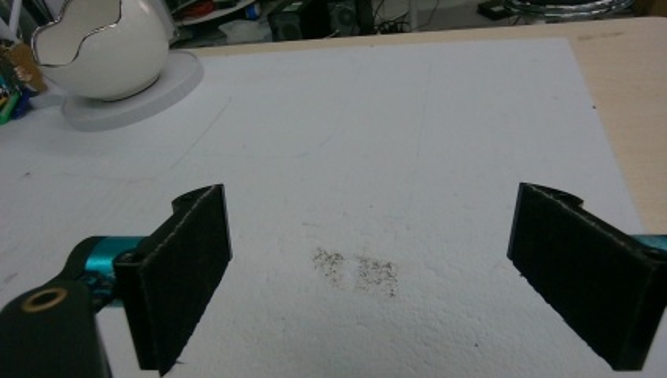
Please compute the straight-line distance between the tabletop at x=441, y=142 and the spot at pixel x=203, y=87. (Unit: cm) Close to 28.8 cm.
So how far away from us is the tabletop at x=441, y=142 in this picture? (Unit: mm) Somewhere near 255 mm.
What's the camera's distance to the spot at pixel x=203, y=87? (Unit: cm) That's 40.1 cm.
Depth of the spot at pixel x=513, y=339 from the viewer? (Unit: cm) Looks like 15.2 cm.
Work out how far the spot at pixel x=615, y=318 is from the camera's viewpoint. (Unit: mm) The camera is 67 mm from the spot at pixel x=615, y=318.
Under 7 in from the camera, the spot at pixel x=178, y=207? Yes.
